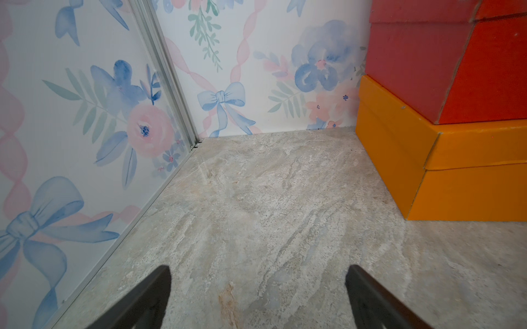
**The orange shoebox — how far ahead of the fingertips along the approach axis?
A) 10.7 cm
B) 16.8 cm
C) 6.9 cm
D) 26.2 cm**
A

**left shift needed to align gripper with the orange shoebox?
A) No
B) Yes**
A

